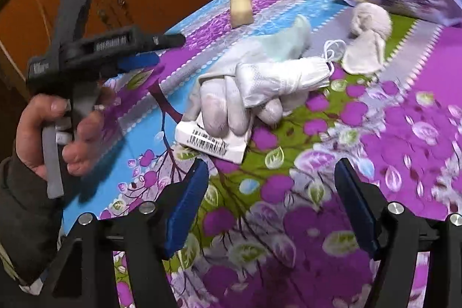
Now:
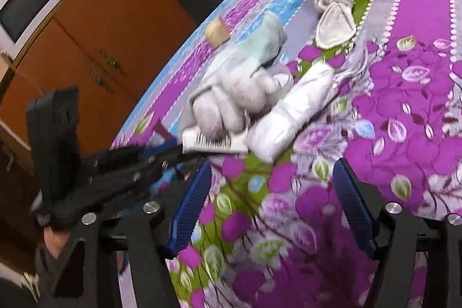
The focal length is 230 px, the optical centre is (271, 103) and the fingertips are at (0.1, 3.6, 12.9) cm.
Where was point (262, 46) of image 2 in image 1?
[286, 50]
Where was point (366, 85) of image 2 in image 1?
[378, 125]
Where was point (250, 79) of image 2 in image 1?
[266, 82]
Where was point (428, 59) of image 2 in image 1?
[439, 121]
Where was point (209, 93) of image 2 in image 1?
[221, 82]
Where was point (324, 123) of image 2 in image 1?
[330, 149]
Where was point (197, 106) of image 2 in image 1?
[206, 92]
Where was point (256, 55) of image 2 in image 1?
[278, 58]
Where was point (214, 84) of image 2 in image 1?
[229, 74]
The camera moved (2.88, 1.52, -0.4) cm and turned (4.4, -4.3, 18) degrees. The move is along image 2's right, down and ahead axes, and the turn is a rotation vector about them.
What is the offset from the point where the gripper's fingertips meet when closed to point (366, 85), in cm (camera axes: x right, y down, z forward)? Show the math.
Match in image 1: (378, 125)
Lens distortion: too large to triangulate
Depth by eye ≈ 16.7 cm
Right of the camera ≈ 7.4 cm
Down from the camera ≈ -1.4 cm
Offset = (right, down, depth) − fingertips = (7.4, -1.4, 16.7) − (0.1, 3.6, 12.9) = (7.3, -5.0, 3.8) cm
Between the fingers? no
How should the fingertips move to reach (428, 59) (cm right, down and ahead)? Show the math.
Match in image 1: (439, 121)
Lens distortion: too large to triangulate
Depth by eye ≈ 14.9 cm
Right of the camera ≈ 12.5 cm
Down from the camera ≈ -3.5 cm
Offset = (right, down, depth) − fingertips = (12.5, -3.5, 14.9) − (0.1, 3.6, 12.9) = (12.4, -7.1, 2.0) cm
Between the fingers? no
